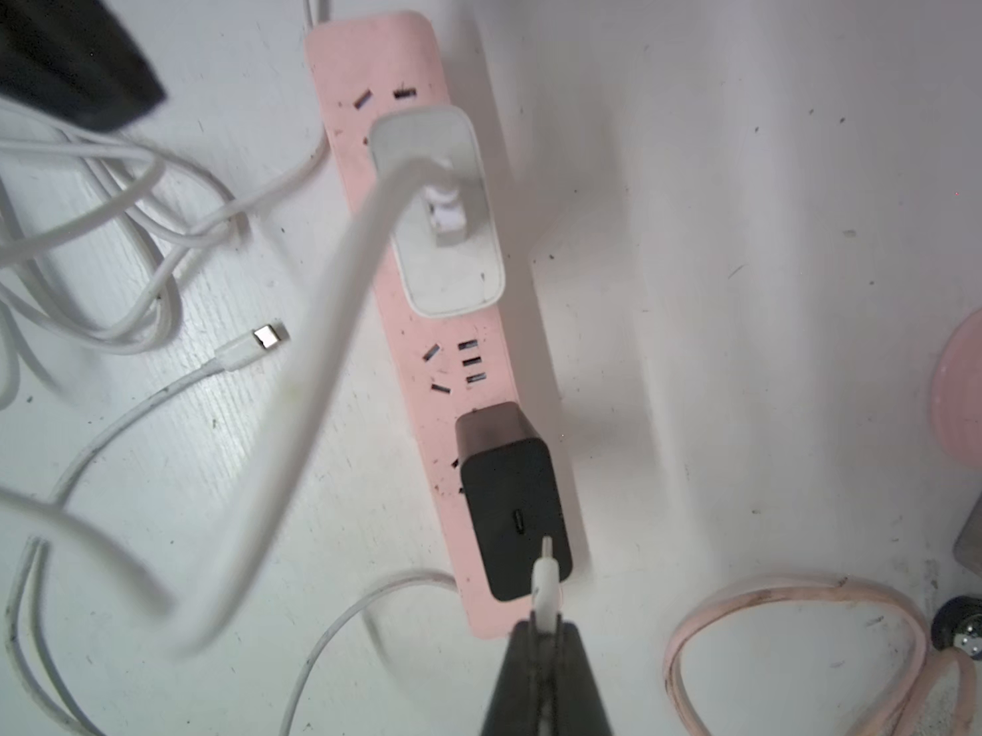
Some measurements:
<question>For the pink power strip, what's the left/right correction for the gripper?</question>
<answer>5.9 centimetres to the left</answer>
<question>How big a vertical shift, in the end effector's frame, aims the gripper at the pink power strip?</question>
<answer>11.6 centimetres up</answer>
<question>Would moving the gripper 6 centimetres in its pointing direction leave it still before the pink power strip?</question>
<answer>yep</answer>
